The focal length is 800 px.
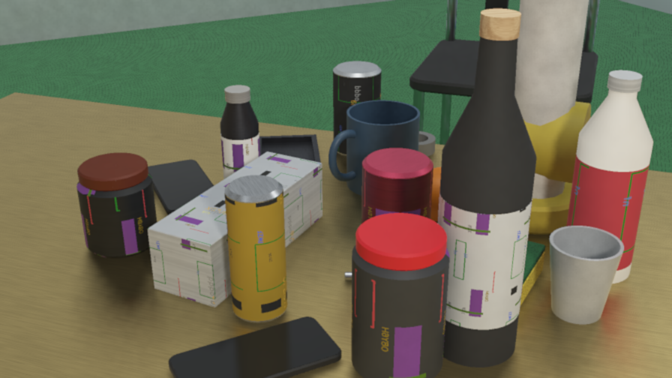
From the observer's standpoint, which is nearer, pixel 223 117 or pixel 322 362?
pixel 322 362

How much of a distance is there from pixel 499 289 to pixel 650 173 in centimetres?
50.1

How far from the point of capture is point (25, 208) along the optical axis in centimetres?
97.6

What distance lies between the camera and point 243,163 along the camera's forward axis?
0.97 m

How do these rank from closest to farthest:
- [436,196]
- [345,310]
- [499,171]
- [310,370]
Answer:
[499,171]
[310,370]
[345,310]
[436,196]

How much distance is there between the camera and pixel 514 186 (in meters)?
0.62

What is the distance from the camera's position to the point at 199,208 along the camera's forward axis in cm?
82.0

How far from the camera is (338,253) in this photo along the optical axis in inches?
34.40

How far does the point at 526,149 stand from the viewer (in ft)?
2.05

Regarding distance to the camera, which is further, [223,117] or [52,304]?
[223,117]

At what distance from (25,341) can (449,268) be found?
392 mm

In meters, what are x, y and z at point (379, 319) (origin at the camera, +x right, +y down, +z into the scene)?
(0.034, 0.105, 0.638)

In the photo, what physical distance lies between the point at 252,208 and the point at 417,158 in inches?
8.39

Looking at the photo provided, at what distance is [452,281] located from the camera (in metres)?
0.67

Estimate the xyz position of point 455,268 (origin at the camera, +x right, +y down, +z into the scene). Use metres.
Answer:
(0.100, 0.066, 0.663)

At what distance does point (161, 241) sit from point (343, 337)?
201mm

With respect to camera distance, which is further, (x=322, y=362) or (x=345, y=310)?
(x=345, y=310)

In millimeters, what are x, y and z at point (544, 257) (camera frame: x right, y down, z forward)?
(227, 74, 865)

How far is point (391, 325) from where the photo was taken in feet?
2.08

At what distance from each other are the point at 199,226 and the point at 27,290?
0.631ft

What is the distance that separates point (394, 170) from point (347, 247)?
125 mm

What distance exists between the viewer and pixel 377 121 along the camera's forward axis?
1.05m

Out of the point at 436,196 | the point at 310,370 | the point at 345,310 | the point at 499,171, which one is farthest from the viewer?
the point at 436,196
